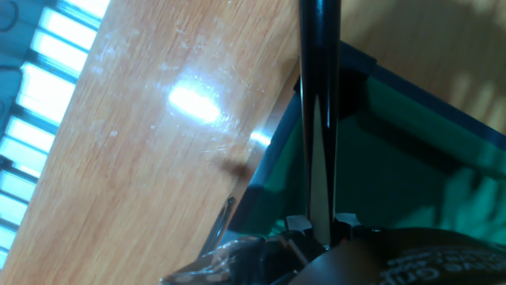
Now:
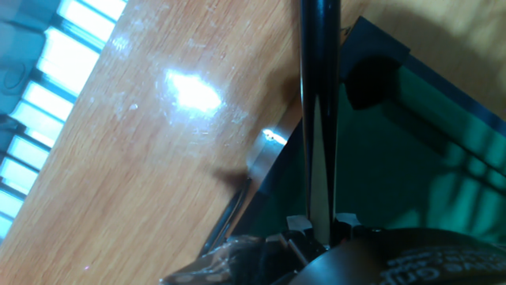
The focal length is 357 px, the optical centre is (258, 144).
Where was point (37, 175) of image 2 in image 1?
[27, 207]
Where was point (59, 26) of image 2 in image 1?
[35, 60]
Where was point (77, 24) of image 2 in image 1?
[52, 57]
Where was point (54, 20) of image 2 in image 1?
[29, 55]
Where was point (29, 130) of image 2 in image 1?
[16, 164]
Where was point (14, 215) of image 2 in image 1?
[9, 247]
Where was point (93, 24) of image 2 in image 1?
[67, 56]
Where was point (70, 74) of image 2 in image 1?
[50, 106]
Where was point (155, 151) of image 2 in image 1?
[139, 175]
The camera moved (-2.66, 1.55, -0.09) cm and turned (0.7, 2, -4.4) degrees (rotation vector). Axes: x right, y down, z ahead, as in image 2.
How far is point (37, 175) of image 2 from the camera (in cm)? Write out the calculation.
Match in image 1: (27, 207)
Lens distortion: small
Without the rotation = (27, 207) rotated by (-0.7, -2, 4.4) degrees = (4, 194)
Disparity in x = 4 - 37 = -33 px
Pixels from centre = 4 - 258 = -254 px
Depth = (focal length · move right - pixels from centre · move ahead) / disparity = (357 · (-2.66) - (-254) · (-0.09)) / (-33) = (-949.62 - 22.86) / (-33) = -972.48 / (-33) = 29.5 cm
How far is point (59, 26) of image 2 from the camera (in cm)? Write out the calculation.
Match in image 1: (35, 60)
Lens distortion: small
Without the rotation = (35, 60) rotated by (-0.7, -2, 4.4) degrees = (25, 45)
Disparity in x = 25 - 59 = -34 px
Pixels from centre = 25 - 258 = -233 px
Depth = (focal length · move right - pixels from centre · move ahead) / disparity = (357 · (-2.66) - (-233) · (-0.09)) / (-34) = (-949.62 - 20.97) / (-34) = -970.59 / (-34) = 28.5 cm
